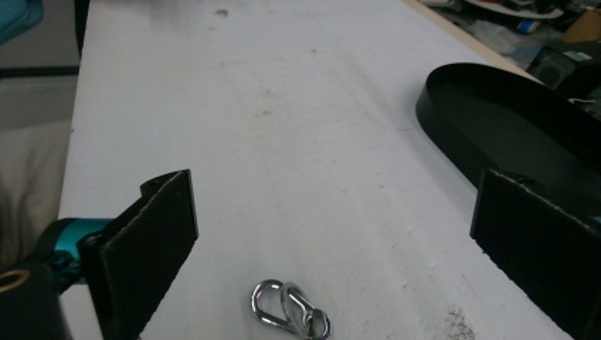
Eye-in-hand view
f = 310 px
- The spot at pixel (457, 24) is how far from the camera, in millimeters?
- The spot at pixel (457, 24) sits about 2386 mm away.
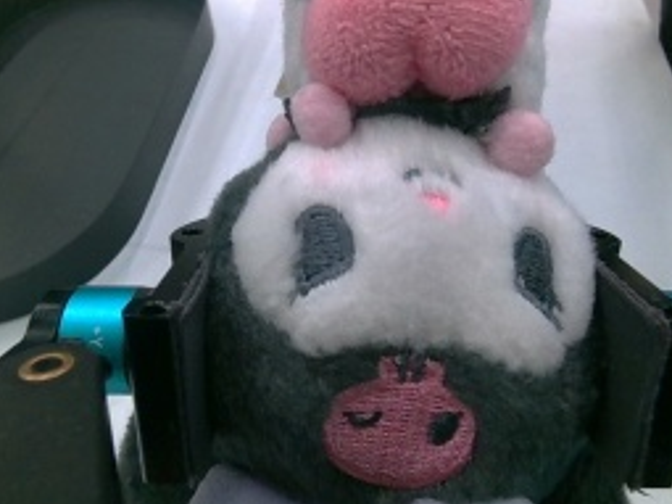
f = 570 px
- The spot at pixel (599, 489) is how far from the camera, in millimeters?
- The spot at pixel (599, 489) sits about 75 mm away.
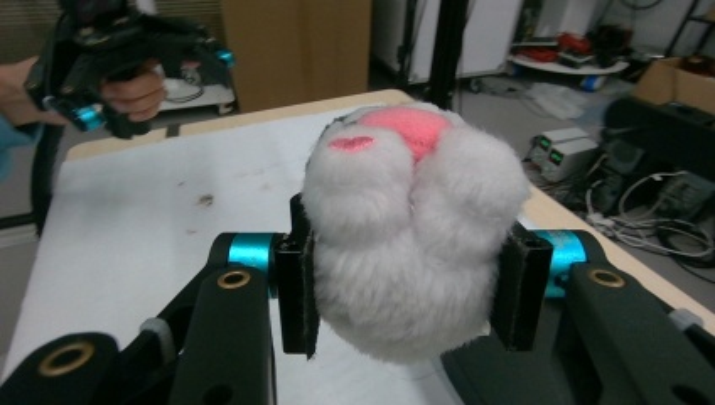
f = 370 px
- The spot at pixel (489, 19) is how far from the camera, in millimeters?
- The spot at pixel (489, 19) sits about 2258 mm away.
